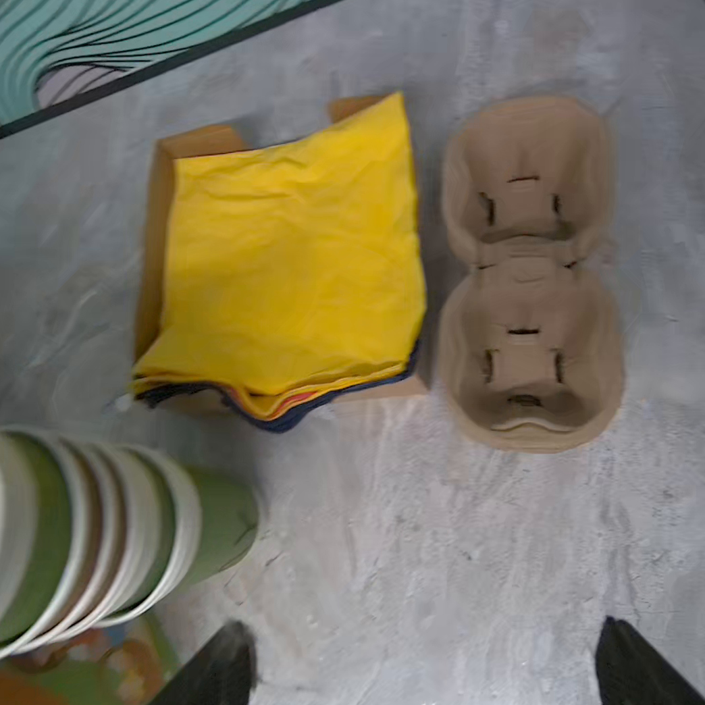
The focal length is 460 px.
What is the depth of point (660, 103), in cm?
37.2
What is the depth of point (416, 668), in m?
0.311
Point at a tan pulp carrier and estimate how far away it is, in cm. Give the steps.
Location: (527, 275)
Edge pixels: (530, 96), (530, 452)
Apparent size = 452 - 96 = 356 px
Real size ≈ 22.8 cm
Distance from the camera = focal length × real size / apparent size = 460 × 22.8 / 356 = 29.5 cm
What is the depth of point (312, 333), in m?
0.325
